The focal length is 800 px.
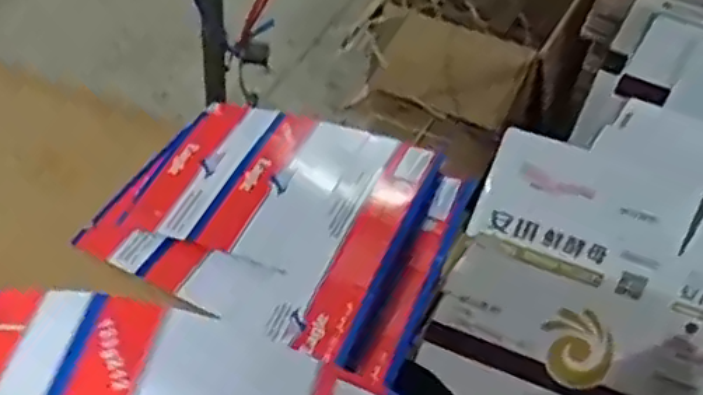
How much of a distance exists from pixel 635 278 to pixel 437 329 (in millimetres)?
351

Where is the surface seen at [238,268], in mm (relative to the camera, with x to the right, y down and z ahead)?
(-111, 69, 771)

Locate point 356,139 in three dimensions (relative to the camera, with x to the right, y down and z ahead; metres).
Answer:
(0.002, -0.063, 0.929)

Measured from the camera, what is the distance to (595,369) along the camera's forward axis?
1.445 m

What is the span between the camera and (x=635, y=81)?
156.8 centimetres

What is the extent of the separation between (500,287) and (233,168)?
768 millimetres

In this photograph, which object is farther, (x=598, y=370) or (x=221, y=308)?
(x=598, y=370)

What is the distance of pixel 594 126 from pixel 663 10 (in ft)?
0.733

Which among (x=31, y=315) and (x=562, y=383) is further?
(x=562, y=383)

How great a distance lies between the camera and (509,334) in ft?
4.879

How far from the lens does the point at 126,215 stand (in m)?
0.805

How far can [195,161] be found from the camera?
2.929ft

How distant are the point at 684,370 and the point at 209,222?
96.1 centimetres

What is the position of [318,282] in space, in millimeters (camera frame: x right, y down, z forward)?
(-33, 82, 770)

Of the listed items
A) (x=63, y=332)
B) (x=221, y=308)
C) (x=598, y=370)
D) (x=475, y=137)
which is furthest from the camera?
(x=475, y=137)

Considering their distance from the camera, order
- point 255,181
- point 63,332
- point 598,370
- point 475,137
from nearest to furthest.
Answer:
point 63,332 < point 255,181 < point 598,370 < point 475,137

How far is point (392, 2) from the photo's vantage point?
177.0cm

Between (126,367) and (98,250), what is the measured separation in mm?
365

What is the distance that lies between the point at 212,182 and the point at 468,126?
961 millimetres

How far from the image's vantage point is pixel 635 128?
1548 mm

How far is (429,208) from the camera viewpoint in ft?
2.862

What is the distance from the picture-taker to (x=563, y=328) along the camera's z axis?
1465mm
